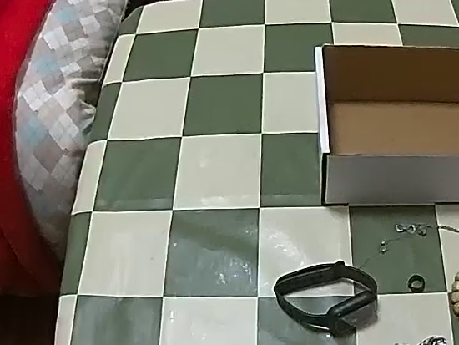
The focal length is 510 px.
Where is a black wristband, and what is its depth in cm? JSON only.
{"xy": [352, 311], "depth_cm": 34.9}
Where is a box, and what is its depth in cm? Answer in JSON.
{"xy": [413, 125], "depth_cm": 45.7}
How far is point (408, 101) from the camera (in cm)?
46.8
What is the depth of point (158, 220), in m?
0.426
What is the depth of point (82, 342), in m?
0.378
